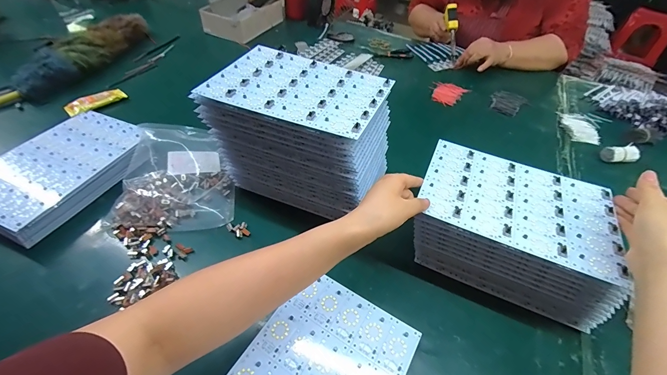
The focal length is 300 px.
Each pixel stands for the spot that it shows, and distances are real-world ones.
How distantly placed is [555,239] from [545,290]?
0.236ft

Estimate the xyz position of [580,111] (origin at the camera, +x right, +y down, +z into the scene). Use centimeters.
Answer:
(62.3, -19.1, 76.1)

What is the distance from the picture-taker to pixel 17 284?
403 millimetres

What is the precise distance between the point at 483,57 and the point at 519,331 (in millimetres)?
713

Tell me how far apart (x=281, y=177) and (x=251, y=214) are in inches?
3.73

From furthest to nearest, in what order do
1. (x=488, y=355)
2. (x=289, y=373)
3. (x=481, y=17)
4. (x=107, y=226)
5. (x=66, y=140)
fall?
(x=481, y=17) > (x=66, y=140) > (x=107, y=226) > (x=488, y=355) > (x=289, y=373)

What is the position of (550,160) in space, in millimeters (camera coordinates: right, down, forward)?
(469, -59, 653)

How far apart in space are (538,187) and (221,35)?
34.37 inches

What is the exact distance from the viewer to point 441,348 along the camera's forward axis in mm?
385

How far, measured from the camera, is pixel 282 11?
3.369 feet

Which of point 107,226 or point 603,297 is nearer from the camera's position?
point 603,297

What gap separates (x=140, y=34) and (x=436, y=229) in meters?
1.009

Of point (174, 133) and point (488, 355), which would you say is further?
point (174, 133)

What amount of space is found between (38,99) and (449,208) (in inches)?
34.83

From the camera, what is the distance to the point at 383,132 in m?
0.488

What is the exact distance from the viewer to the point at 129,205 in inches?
18.93

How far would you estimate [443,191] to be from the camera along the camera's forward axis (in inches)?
15.94

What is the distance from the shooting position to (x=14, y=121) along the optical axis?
2.127 feet

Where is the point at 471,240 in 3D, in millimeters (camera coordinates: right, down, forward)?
(171, 66, 375)

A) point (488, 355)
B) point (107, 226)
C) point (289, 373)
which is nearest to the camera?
point (289, 373)

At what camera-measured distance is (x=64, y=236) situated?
0.465 metres

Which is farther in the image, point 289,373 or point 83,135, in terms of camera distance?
point 83,135

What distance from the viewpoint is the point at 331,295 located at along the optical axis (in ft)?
1.302
